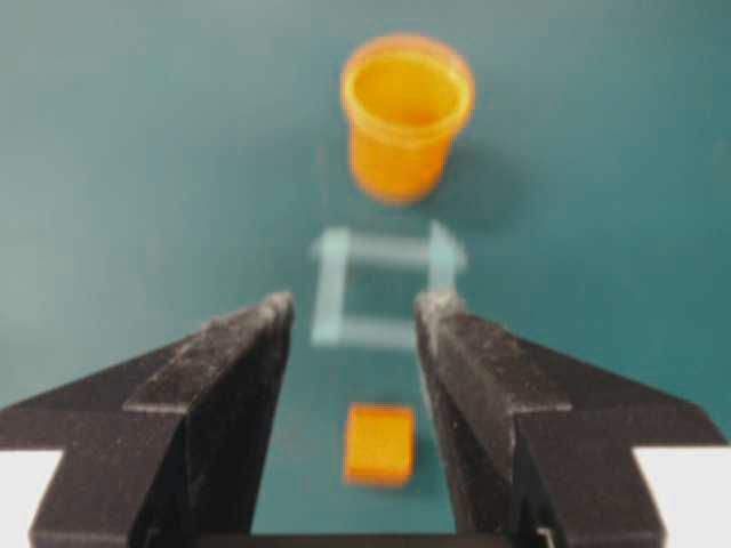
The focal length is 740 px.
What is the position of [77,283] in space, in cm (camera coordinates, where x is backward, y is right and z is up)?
(-35.3, -13.5, 0.0)

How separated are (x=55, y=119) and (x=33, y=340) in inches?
5.23

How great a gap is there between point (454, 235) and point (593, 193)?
0.271 feet

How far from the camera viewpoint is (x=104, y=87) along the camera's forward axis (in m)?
0.415

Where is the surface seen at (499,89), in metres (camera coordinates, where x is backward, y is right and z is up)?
(-0.432, 0.081, 0.113)

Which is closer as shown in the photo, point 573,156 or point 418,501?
point 418,501

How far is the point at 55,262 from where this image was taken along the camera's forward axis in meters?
0.358

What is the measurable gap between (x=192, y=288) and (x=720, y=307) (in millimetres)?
258

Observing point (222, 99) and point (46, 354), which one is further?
point (222, 99)

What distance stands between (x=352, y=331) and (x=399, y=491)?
7.6 centimetres

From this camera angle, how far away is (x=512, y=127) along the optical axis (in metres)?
0.418

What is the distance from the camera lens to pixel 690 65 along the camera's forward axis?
1.483 ft

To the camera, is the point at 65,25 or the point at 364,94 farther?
the point at 65,25

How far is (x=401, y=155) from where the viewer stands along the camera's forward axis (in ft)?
1.139

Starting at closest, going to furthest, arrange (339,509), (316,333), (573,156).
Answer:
1. (339,509)
2. (316,333)
3. (573,156)

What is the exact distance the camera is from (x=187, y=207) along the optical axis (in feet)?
1.240

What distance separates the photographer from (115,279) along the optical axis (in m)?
0.355

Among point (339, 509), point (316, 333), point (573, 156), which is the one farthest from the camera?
point (573, 156)

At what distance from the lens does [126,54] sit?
1.407ft

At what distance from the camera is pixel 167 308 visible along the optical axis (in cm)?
34.8

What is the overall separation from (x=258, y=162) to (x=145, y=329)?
0.360 feet

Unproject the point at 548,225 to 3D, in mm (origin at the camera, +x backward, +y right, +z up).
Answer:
(-385, 97, 30)

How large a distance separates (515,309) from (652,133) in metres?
0.148
